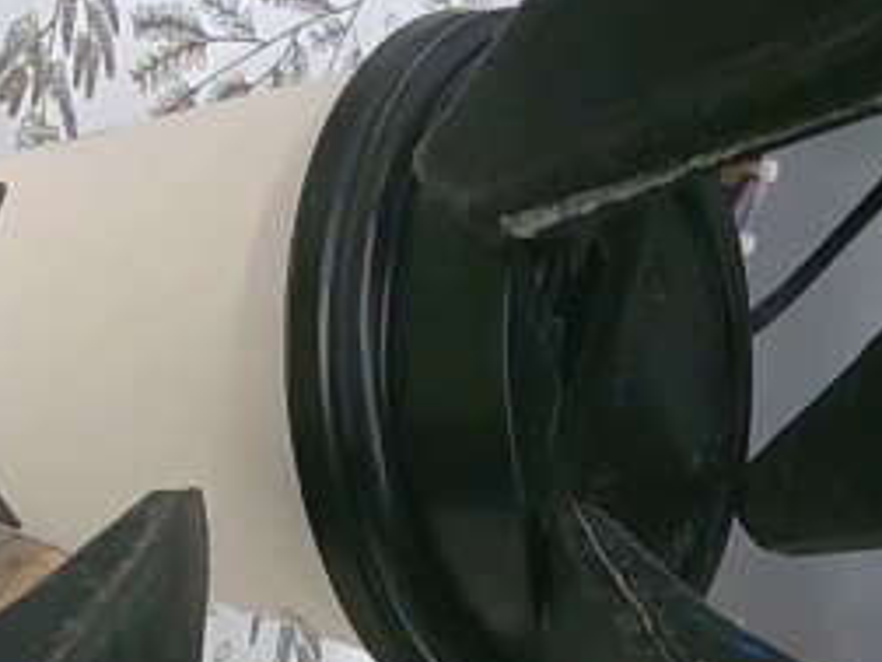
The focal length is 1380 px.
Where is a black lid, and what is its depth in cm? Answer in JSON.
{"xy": [432, 331], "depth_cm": 14.3}
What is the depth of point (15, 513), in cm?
20.3
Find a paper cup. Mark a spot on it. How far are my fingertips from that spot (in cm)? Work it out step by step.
Where the fingertips would meet: pixel (372, 529), depth: about 14.9 cm
Paper cup: pixel (222, 299), depth: about 15.6 cm
Forward = object depth - fingertip depth = 15.6 - 14.9 = 0.7 cm
Right of the fingertips: about -1.7 cm
Down from the fingertips: about -2.5 cm
Distance = sqrt(forward^2 + right^2 + down^2) = sqrt(0.7^2 + (-1.7)^2 + (-2.5)^2) = 3.1 cm
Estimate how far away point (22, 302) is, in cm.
18.6
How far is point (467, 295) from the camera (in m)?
0.143
